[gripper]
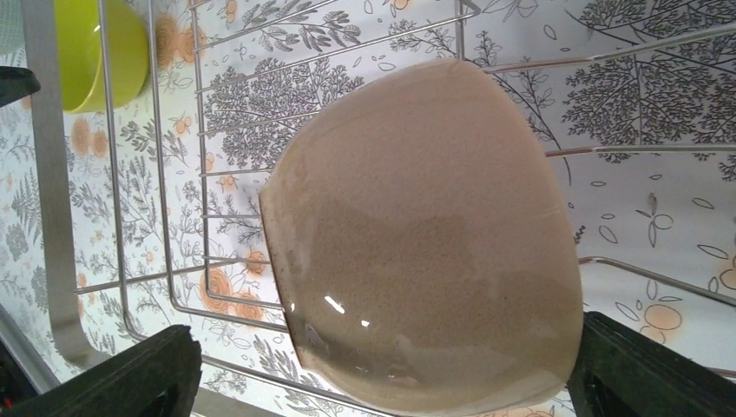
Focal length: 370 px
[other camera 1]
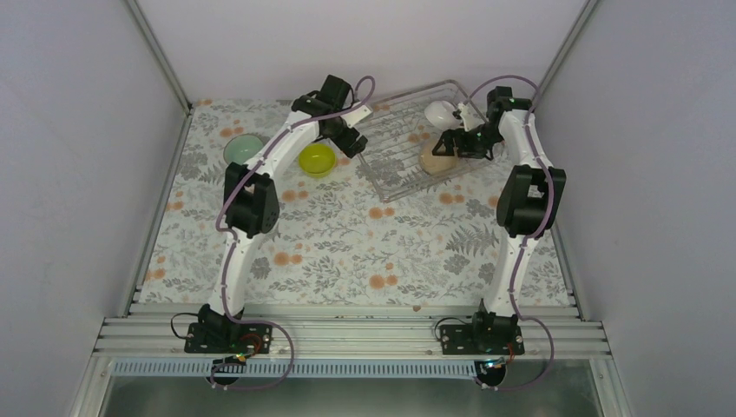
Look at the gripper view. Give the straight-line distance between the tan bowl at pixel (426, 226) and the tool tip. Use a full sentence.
The gap from the gripper tips to the tan bowl at pixel (426, 226) is around 1.4 inches.
